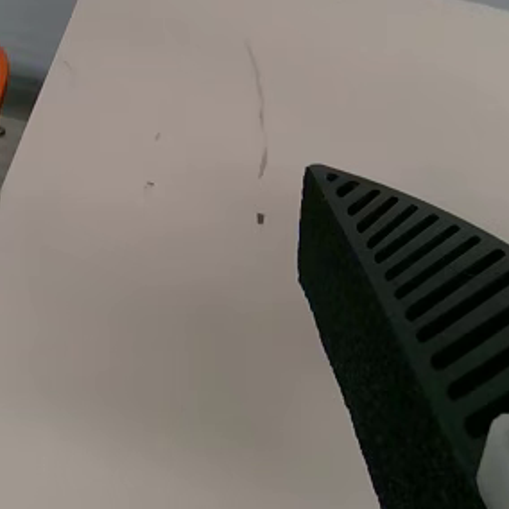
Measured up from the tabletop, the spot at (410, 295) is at 21.2 centimetres.
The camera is 28.9 centimetres above the tabletop.
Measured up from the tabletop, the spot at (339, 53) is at 0.0 centimetres.
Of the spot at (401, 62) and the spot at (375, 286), the spot at (375, 286) is higher.
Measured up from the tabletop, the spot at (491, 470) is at 22.5 centimetres.
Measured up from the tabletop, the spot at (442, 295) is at 21.2 centimetres.
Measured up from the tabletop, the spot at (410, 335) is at 21.4 centimetres.
